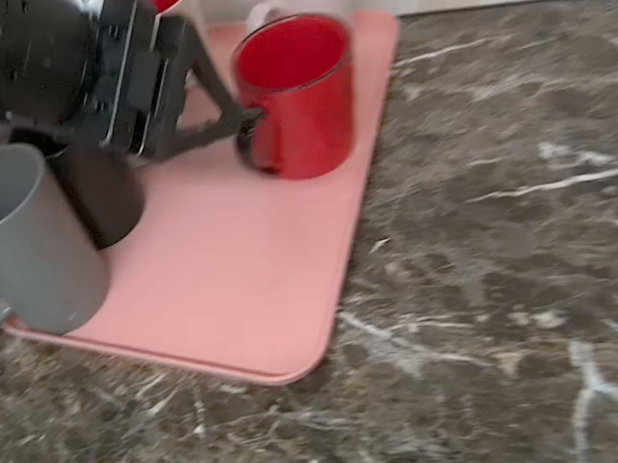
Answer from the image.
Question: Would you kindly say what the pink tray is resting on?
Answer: A dark marbled countertop

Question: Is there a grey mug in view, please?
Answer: Yes, there is.

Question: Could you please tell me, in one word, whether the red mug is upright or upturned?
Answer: Upright

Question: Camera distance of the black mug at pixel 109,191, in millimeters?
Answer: 418

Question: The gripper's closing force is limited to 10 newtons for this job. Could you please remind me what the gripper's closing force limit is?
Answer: 10 newtons

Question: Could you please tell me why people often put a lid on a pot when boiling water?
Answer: A lid traps heat, so the water boils faster and less energy is used.

